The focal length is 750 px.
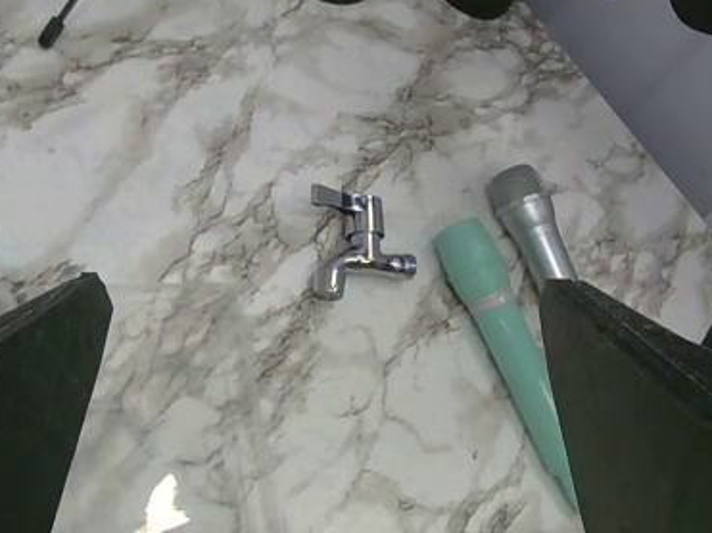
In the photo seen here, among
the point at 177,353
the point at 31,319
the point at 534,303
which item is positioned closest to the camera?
the point at 31,319

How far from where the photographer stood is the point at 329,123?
0.602 m

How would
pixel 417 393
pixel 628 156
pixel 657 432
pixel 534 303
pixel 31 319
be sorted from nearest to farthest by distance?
pixel 657 432 → pixel 31 319 → pixel 417 393 → pixel 534 303 → pixel 628 156

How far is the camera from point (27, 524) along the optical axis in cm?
11.7

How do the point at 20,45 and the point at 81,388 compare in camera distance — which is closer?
the point at 81,388

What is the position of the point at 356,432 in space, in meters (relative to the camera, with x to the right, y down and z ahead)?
(0.000, 0.111, 0.518)

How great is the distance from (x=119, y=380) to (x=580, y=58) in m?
0.619

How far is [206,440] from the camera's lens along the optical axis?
46.8 cm

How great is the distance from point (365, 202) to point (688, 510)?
0.477 metres

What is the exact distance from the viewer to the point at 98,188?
1.611 ft

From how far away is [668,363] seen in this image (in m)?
0.098

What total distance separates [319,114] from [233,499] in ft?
0.981

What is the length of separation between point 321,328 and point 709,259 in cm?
46.2

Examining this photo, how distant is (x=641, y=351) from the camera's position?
10.2 centimetres

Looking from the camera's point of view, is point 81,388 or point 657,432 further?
point 81,388

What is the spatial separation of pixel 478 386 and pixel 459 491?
81 mm

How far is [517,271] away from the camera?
2.100 ft

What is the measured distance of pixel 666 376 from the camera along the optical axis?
94 millimetres

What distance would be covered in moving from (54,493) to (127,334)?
351 mm

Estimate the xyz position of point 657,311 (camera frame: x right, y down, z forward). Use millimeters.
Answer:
(283, 42, 707)

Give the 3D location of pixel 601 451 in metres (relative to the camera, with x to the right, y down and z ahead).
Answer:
(0.037, 0.028, 0.116)

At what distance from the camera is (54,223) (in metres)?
0.469

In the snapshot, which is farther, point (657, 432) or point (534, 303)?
point (534, 303)
